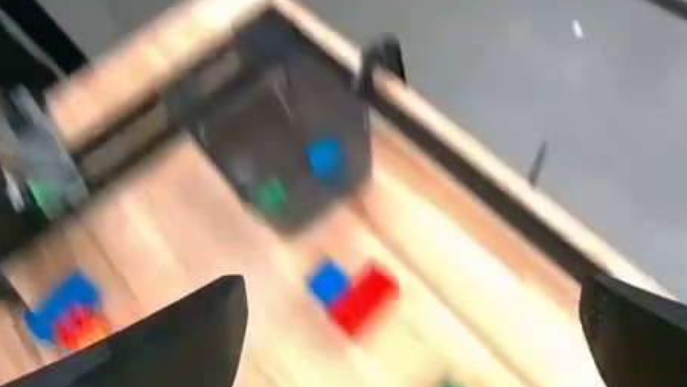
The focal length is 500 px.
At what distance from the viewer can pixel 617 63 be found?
1542 millimetres

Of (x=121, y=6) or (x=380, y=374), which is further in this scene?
(x=121, y=6)

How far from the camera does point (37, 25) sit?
1247 mm

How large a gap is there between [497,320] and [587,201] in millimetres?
1089

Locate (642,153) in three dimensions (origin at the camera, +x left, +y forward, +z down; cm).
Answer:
(-86.0, 137.8, -11.6)

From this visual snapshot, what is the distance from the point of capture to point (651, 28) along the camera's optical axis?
5.185 ft

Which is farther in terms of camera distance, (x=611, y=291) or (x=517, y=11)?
(x=517, y=11)

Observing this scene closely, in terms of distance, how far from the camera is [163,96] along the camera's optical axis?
59.5 centimetres

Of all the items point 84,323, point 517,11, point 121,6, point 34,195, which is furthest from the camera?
point 121,6

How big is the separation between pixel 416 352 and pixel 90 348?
370 millimetres

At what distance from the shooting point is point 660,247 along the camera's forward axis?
1243 millimetres

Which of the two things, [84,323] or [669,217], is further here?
[669,217]

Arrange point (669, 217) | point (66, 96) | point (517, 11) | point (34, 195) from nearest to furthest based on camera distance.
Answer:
point (34, 195)
point (66, 96)
point (669, 217)
point (517, 11)

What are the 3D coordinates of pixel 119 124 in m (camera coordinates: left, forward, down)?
(0.257, 0.590, -0.079)

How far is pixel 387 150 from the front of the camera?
1.693 ft

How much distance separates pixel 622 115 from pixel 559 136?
0.201 meters

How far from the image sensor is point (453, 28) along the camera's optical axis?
1.738 metres

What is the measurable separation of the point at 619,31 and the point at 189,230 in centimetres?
162.7

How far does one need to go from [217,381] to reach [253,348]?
371 mm

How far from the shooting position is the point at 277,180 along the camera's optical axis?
519 millimetres

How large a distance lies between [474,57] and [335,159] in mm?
1332

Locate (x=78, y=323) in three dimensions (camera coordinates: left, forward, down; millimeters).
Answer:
(244, 467, 121)

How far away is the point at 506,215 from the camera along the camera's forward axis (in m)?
0.448
